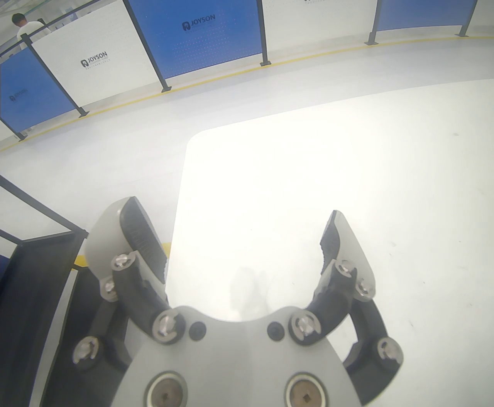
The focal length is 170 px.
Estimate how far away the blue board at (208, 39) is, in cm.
190.3
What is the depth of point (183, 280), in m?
0.244
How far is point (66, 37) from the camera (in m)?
1.996
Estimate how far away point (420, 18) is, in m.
1.898
